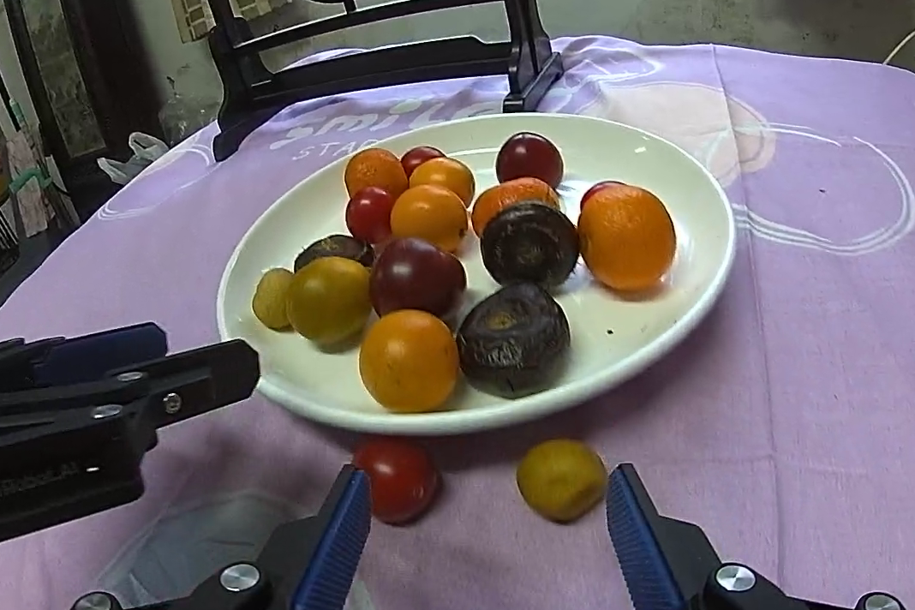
Someone told to hand over the right one of the red cherry tomato at (397,478) and the small yellow-brown fruit at (561,478), as seen in this photo, gives the red cherry tomato at (397,478). Was that wrong?
Yes
Turned a quarter turn clockwise, would the orange tomato at (408,360) sit above the small yellow-brown fruit at (561,478) in the picture?
Yes
